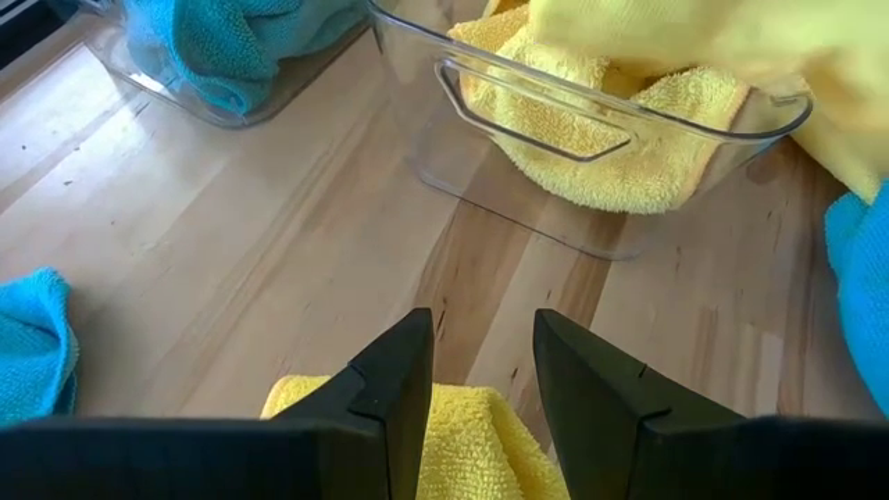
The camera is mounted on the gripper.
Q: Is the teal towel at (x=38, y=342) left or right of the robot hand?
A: left
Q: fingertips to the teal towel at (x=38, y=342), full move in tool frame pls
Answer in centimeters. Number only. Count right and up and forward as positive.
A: (-19.2, -4.9, 7.5)
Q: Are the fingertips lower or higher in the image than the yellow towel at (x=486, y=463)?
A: higher
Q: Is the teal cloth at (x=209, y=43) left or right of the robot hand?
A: left
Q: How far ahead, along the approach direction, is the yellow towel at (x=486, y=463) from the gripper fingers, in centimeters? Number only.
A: 0.6
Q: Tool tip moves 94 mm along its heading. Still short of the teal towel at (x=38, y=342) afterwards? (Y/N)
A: N
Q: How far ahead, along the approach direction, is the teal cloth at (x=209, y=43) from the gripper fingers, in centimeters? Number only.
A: 15.5
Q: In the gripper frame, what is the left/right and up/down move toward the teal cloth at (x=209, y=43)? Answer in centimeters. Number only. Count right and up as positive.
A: (-13.3, 7.9)
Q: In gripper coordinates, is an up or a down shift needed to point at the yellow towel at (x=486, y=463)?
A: down
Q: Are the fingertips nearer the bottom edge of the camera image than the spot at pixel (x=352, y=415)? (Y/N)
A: N
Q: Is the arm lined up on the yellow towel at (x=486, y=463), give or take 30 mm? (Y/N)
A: N
